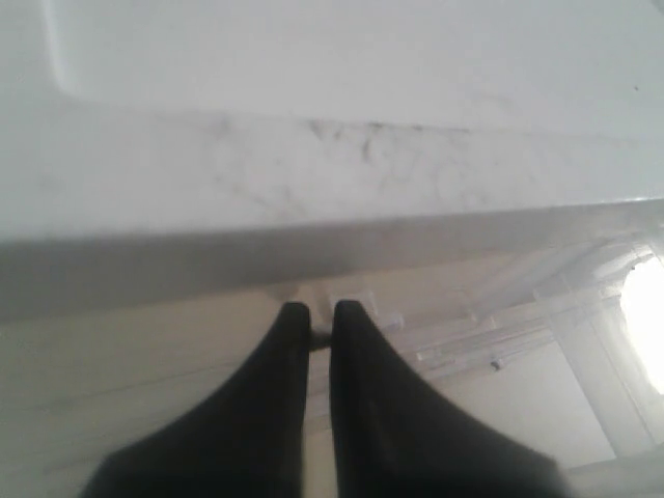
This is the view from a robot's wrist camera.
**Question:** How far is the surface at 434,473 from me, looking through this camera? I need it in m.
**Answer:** It's 0.052 m away.

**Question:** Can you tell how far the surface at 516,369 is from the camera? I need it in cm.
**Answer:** Close to 40.0 cm.

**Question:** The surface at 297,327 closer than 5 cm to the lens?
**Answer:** No

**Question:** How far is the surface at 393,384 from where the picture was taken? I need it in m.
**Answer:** About 0.079 m from the camera.

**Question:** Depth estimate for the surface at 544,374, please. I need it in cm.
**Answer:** That's 41.2 cm.

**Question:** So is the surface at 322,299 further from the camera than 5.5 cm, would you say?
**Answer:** Yes

